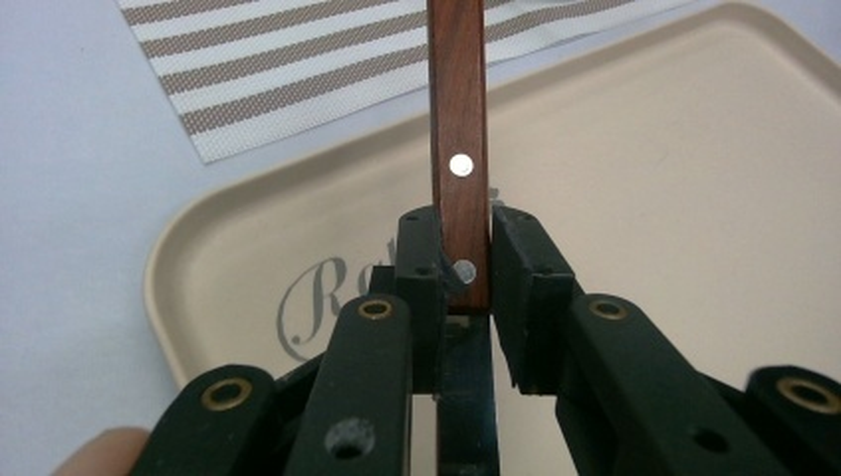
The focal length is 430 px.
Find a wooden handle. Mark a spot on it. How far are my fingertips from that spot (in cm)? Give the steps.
Where the fingertips would meet: pixel (459, 245), depth ~ 11.2 cm
Wooden handle: pixel (457, 24), depth ~ 10.9 cm
Forward = object depth - fingertip depth = 10.9 - 11.2 = -0.3 cm
Right of the fingertips ~ -0.1 cm
Down from the fingertips ~ -5.6 cm
Distance = sqrt(forward**2 + right**2 + down**2) = sqrt((-0.3)**2 + (-0.1)**2 + (-5.6)**2) = 5.6 cm
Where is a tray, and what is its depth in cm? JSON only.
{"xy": [667, 139], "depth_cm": 21.7}
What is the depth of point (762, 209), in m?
0.208
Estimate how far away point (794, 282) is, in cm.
19.2
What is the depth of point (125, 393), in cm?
12.5
